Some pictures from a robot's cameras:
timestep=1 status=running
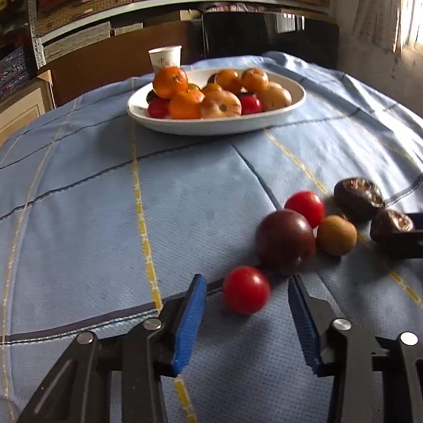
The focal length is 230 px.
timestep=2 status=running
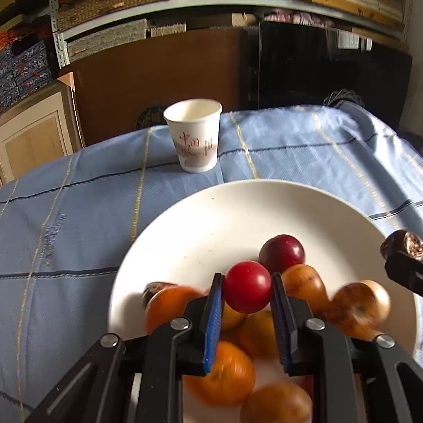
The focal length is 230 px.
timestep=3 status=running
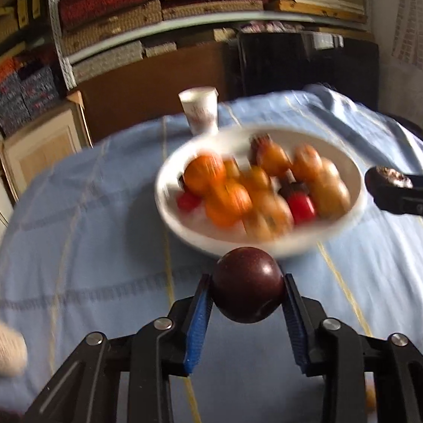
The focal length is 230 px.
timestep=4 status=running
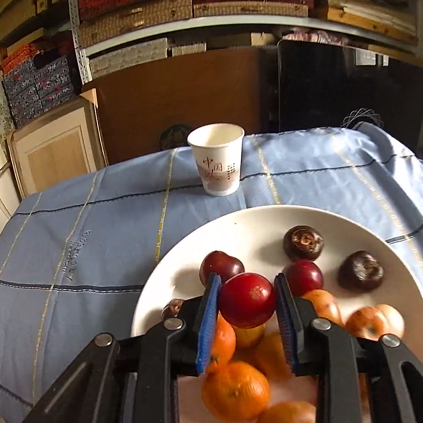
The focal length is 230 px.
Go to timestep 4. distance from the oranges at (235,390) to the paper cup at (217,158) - 24 centimeters
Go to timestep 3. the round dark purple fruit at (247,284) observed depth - 10 centimeters
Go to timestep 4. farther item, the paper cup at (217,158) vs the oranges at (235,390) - the paper cup
